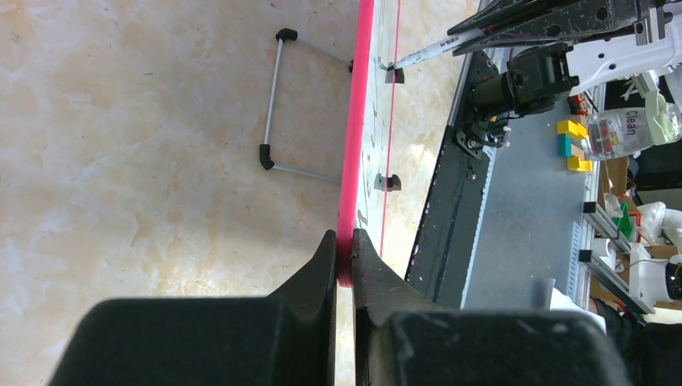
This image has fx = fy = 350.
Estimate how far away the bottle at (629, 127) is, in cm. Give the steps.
Real size: about 10.4 cm
Endpoints: (624, 108), (636, 151)
Apparent size = sqrt((636 - 624)^2 + (151 - 108)^2) = 45 px
Distance = focal length * real size / apparent size = 350 * 10.4 / 45 = 80.9 cm
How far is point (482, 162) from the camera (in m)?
0.588
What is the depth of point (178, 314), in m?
0.033
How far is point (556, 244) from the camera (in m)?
0.737
